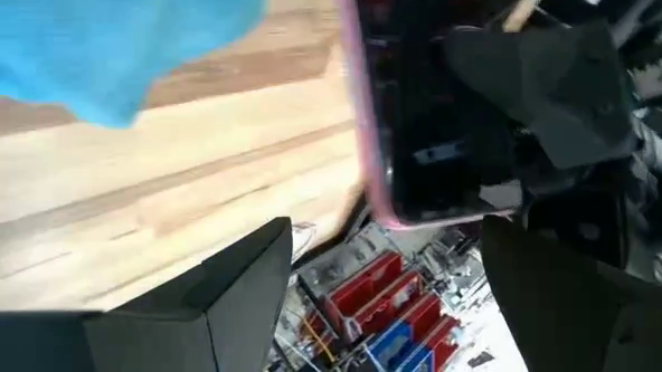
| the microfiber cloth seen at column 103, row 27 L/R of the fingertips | left |
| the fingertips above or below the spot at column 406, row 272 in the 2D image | above |
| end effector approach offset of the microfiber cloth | 80 mm |
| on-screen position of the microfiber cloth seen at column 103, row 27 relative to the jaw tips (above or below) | above |
